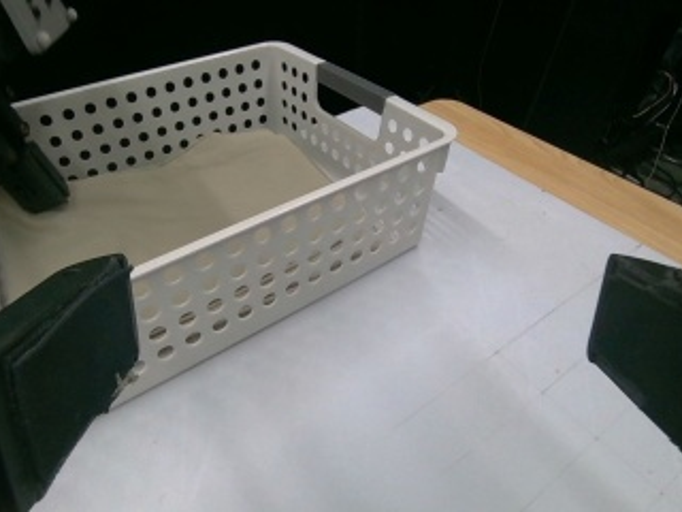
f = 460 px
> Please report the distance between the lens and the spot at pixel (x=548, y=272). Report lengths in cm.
Roughly 30.2 cm from the viewpoint.
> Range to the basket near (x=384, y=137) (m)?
Maybe 0.310 m.
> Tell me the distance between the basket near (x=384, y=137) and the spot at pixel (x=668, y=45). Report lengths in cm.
About 159.9 cm.
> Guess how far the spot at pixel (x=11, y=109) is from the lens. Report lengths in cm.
It's 26.6 cm away.
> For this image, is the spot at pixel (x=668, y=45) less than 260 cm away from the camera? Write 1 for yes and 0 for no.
1
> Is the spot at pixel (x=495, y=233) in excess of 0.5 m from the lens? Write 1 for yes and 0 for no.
0
